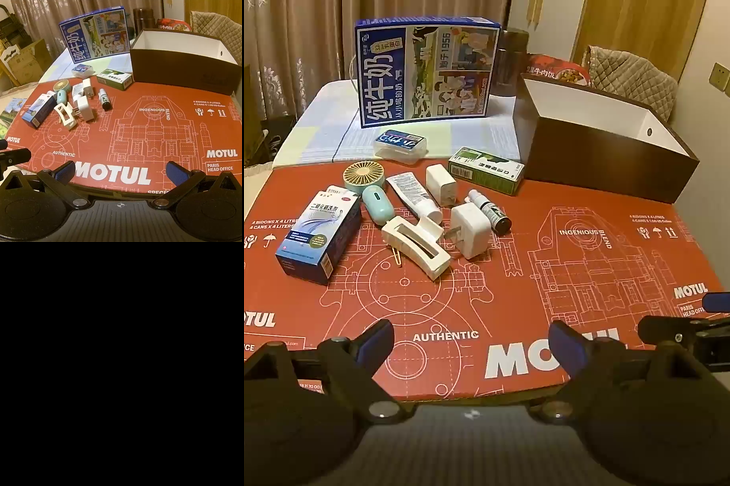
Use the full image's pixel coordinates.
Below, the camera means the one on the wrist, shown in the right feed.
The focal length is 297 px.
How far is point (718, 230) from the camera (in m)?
0.781
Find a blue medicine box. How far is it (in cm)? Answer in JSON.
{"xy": [319, 238], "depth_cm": 31.3}
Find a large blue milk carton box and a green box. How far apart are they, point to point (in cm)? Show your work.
Large blue milk carton box: pixel (426, 69), depth ≈ 49.3 cm
Green box: pixel (486, 170), depth ≈ 44.8 cm
Gap across the image ≈ 25.3 cm
Depth gap = 49.3 − 44.8 = 4.5 cm
Distance = √(gap across the image² + depth gap²) = √(25.3² + 4.5²) = 25.7 cm
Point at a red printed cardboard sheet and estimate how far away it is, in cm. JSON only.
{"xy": [559, 254], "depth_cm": 39.1}
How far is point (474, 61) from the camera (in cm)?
50.6
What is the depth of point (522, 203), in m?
0.454
